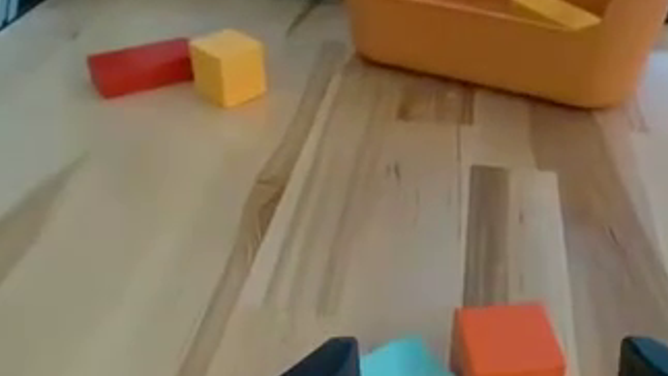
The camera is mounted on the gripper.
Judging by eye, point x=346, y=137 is 0.367 m from the camera.
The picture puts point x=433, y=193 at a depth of 0.323 m.
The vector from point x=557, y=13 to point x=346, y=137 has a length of 0.168 m.
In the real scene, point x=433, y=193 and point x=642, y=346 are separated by 0.230 m, point to point.
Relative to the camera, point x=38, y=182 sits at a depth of 0.339 m.
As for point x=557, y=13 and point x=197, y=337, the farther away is point x=557, y=13.
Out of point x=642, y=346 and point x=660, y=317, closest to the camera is point x=642, y=346.
